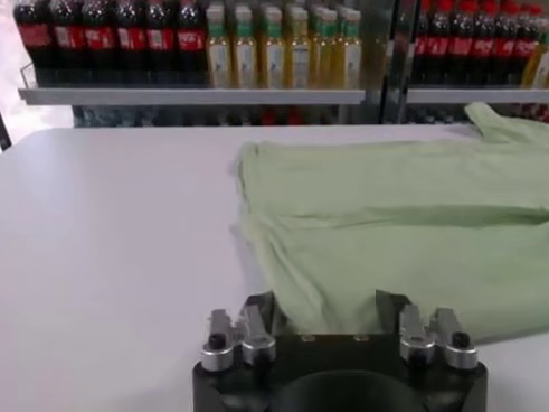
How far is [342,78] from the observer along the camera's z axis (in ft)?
3.388

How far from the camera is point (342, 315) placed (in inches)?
9.72

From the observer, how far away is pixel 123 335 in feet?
0.727

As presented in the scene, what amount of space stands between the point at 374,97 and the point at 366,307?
34.11 inches

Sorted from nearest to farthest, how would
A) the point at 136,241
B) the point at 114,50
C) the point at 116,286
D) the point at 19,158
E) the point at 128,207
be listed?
the point at 116,286, the point at 136,241, the point at 128,207, the point at 19,158, the point at 114,50

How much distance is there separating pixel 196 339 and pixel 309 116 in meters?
1.098

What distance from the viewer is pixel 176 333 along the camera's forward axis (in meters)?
0.222

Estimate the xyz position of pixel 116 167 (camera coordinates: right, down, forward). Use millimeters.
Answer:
(-170, -42, 416)

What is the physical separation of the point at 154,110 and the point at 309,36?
0.537 m

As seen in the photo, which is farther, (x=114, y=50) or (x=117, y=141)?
(x=114, y=50)

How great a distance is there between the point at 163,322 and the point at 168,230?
101mm

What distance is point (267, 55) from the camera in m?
0.984

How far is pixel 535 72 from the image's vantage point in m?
1.074

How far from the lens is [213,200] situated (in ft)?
1.163

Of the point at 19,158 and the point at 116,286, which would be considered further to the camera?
the point at 19,158

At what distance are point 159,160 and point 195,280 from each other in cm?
21.3

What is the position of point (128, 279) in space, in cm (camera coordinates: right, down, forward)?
(-10.1, 5.1, 26.3)

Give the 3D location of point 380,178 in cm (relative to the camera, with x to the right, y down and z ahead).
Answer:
(11.7, -3.0, 39.5)

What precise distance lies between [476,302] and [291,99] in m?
0.866

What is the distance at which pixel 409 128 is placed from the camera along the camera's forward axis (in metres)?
0.543

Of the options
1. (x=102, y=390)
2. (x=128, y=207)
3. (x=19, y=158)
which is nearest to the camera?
(x=102, y=390)

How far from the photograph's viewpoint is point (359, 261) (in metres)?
0.277
